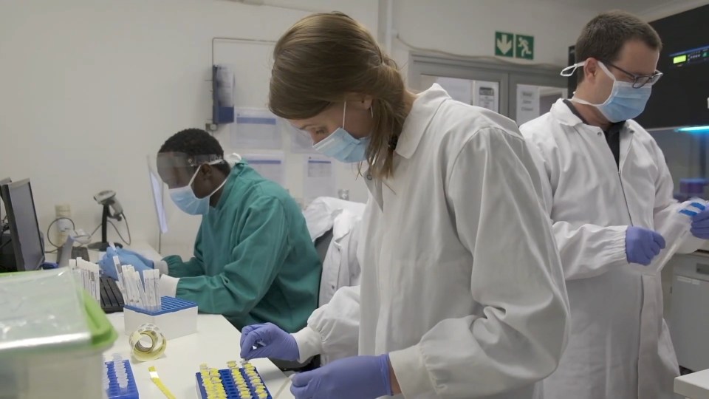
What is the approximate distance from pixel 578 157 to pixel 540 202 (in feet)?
2.63

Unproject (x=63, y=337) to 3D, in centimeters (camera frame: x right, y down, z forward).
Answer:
(-25, 12, 47)

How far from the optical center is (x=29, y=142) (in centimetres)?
263

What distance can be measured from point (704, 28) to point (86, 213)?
3.42 metres

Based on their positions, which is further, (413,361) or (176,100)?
(176,100)

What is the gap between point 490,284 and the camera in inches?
29.9

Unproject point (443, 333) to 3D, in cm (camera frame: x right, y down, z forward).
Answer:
(13, 20, 79)

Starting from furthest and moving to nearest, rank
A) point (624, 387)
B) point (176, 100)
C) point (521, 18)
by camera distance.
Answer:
point (521, 18) → point (176, 100) → point (624, 387)

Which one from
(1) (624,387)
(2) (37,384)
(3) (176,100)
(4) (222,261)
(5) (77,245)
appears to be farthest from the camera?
(3) (176,100)

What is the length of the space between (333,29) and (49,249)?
2.30 metres

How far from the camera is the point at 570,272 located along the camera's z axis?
1.38 metres

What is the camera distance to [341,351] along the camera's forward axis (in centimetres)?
126

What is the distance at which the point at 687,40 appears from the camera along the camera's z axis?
9.96ft

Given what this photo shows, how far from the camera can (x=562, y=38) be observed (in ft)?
12.7

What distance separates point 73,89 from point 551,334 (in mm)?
2664

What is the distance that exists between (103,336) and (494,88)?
3.63 m

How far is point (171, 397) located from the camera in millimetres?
1005

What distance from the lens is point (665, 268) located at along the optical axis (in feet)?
9.07

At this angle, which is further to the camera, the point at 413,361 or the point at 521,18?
the point at 521,18

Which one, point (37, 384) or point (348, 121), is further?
point (348, 121)

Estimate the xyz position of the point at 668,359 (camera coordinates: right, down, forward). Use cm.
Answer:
(85, 43, 146)

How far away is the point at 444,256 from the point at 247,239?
937 millimetres

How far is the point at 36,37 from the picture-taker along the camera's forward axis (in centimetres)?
261
